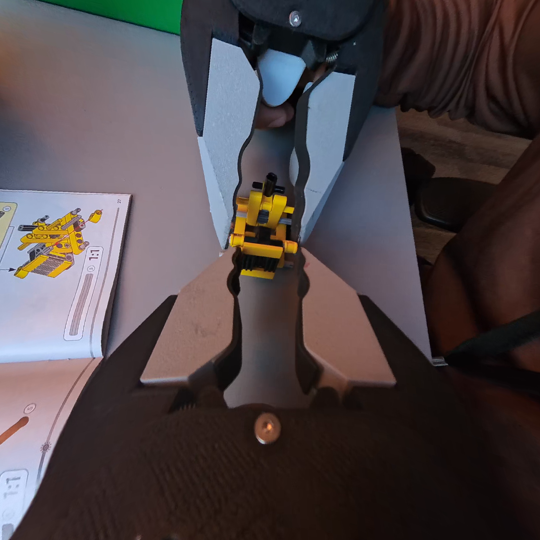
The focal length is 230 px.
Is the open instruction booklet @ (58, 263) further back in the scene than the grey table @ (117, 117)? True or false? False.
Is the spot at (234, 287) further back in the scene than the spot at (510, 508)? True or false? False.
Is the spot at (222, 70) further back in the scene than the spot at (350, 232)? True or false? False.
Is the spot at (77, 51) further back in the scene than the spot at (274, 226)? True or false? True.
